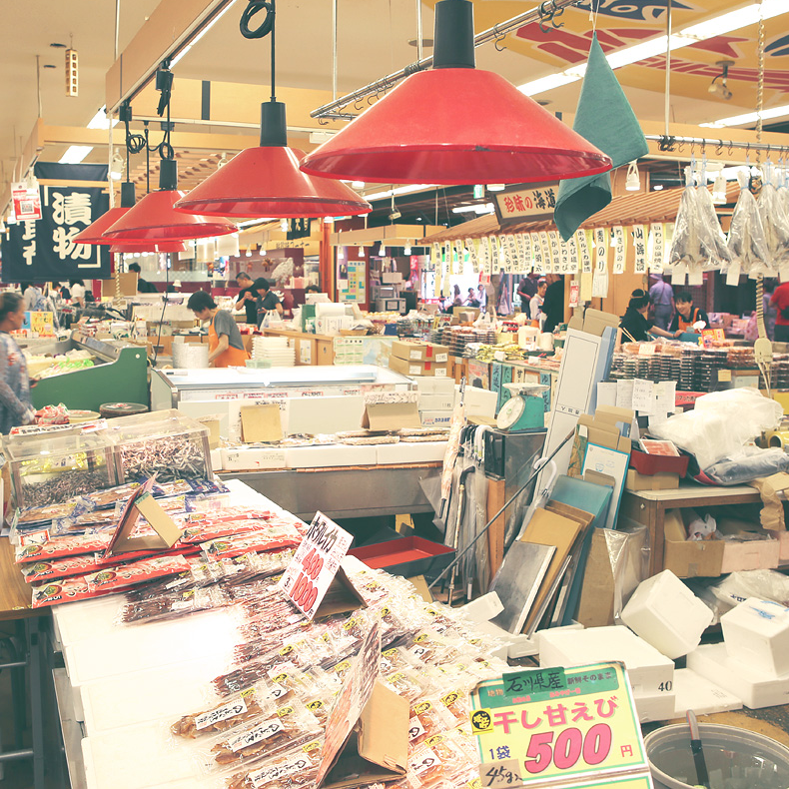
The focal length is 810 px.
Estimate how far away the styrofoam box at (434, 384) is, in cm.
522.7
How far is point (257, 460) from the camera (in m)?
3.955
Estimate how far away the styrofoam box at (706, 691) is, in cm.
348.8
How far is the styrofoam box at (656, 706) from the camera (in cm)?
324.0
